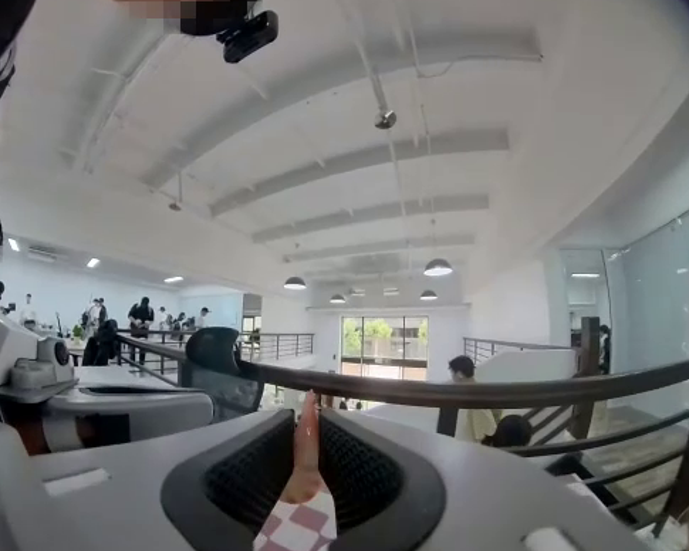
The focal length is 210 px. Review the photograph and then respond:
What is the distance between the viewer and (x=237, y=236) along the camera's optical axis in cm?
484.8

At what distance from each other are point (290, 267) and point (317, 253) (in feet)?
3.295

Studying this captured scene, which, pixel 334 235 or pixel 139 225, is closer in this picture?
pixel 139 225

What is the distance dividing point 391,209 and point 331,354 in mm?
4153

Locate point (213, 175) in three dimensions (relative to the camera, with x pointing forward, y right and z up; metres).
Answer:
(3.125, -2.151, 1.785)

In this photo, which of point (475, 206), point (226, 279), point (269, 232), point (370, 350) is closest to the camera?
point (475, 206)

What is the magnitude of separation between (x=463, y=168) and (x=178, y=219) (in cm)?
524.0

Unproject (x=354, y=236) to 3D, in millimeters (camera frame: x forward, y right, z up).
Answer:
(5444, 259, 983)

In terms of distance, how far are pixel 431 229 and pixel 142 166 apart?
578.0 centimetres

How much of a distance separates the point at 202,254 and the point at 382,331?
16.486ft

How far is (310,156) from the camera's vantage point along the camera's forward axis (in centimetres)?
311.0

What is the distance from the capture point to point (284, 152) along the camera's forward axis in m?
2.942

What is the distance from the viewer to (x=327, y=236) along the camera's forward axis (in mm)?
5410

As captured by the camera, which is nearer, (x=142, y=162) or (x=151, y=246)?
(x=142, y=162)

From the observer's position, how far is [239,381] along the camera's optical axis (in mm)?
645

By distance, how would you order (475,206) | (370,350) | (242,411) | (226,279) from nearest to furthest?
(242,411) → (475,206) → (226,279) → (370,350)

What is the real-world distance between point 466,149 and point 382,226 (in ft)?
8.059

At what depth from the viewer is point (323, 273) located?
20.897ft

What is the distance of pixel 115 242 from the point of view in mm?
2421

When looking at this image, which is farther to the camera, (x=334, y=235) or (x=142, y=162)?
(x=334, y=235)

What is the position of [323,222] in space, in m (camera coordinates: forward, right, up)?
(4.785, -0.458, 1.201)

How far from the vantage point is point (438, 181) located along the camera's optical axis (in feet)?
11.769

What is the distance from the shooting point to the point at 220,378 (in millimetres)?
673
